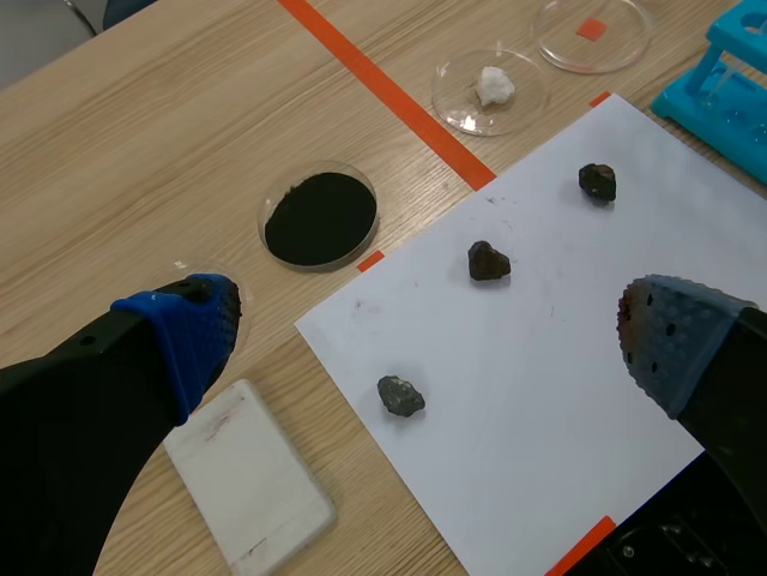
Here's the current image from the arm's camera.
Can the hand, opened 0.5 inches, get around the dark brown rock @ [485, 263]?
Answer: No
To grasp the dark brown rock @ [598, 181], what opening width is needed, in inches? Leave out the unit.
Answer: 0.9
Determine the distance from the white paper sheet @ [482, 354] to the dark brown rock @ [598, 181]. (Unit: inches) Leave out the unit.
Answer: 5.6
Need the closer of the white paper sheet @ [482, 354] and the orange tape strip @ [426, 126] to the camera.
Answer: white paper sheet
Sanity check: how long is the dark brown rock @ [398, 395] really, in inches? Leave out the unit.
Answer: 1.1
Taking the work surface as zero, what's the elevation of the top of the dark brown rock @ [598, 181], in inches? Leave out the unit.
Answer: 0.8
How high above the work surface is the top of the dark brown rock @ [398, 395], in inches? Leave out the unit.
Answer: 0.8
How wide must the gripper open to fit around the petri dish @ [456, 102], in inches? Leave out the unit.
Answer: 3.5
